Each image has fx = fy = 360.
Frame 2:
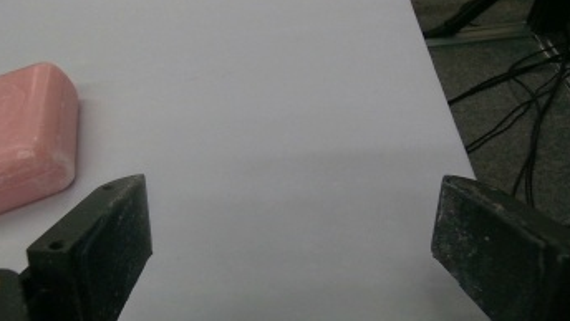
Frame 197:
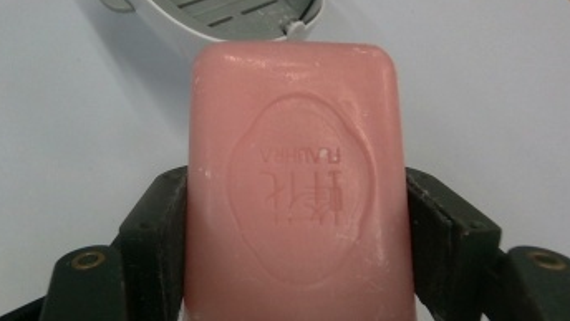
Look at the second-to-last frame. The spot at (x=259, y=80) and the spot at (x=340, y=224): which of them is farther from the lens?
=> Of the two, the spot at (x=259, y=80) and the spot at (x=340, y=224), the farther is the spot at (x=259, y=80).
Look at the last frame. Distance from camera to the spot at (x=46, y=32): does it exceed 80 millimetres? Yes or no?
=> yes
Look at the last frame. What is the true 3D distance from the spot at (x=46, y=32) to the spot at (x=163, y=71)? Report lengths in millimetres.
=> The Euclidean distance from the spot at (x=46, y=32) to the spot at (x=163, y=71) measures 72 millimetres.
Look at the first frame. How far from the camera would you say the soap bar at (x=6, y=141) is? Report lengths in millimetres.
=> From the lens, the soap bar at (x=6, y=141) is about 143 millimetres away.
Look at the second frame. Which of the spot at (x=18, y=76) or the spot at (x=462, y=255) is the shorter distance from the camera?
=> When the spot at (x=18, y=76) and the spot at (x=462, y=255) are compared by distance to the camera, the closer is the spot at (x=462, y=255).
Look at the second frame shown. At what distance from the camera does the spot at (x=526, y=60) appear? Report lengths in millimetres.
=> The spot at (x=526, y=60) is at a depth of 221 millimetres.
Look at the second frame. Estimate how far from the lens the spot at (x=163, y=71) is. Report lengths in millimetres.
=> The camera sees the spot at (x=163, y=71) at a depth of 194 millimetres.
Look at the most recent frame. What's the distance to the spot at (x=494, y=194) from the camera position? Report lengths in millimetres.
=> The range from the camera to the spot at (x=494, y=194) is 186 millimetres.
